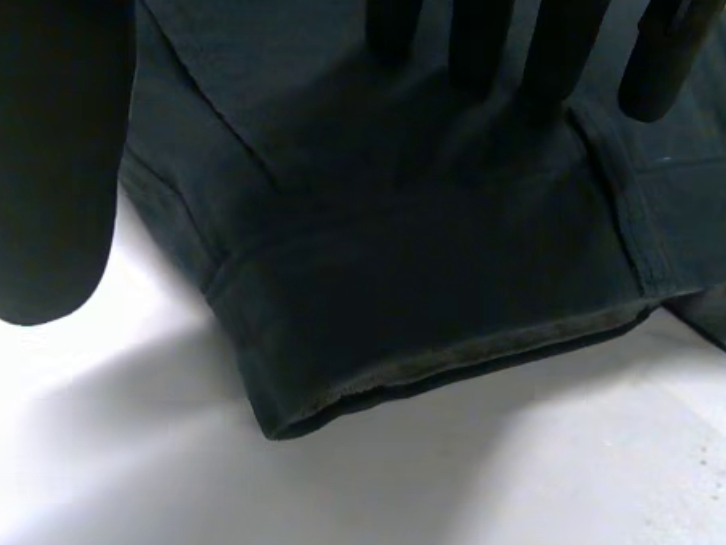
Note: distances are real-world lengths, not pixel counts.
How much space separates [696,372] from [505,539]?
12.1 centimetres

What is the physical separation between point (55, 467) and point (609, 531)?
0.129 m

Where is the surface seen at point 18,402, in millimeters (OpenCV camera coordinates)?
(-71, 27, 131)

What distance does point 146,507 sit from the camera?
0.406 feet

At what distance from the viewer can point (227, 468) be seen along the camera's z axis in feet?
0.441

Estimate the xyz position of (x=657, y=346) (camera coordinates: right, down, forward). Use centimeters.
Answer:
(10.7, 2.7, 22.8)

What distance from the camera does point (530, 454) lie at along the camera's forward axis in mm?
167

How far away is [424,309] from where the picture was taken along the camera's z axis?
0.136m

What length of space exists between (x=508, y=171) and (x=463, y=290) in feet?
0.105

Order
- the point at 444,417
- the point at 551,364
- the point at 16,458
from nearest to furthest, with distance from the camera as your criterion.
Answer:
the point at 16,458 < the point at 444,417 < the point at 551,364

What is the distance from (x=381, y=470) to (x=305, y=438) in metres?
0.019

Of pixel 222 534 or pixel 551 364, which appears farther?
pixel 551 364

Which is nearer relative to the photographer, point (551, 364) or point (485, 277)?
point (485, 277)

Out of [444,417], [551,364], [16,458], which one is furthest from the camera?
[551,364]

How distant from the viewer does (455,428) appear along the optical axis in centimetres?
16.4

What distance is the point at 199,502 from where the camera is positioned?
128 millimetres

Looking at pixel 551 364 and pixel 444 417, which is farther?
pixel 551 364

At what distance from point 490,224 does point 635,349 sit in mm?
108

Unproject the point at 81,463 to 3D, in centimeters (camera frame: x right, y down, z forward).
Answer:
(-5.6, 3.8, 12.6)

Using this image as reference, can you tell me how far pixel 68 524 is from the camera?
4.65 inches

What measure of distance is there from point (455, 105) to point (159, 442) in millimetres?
102

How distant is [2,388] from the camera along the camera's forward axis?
0.132 metres

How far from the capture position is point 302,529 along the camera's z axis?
5.14 inches
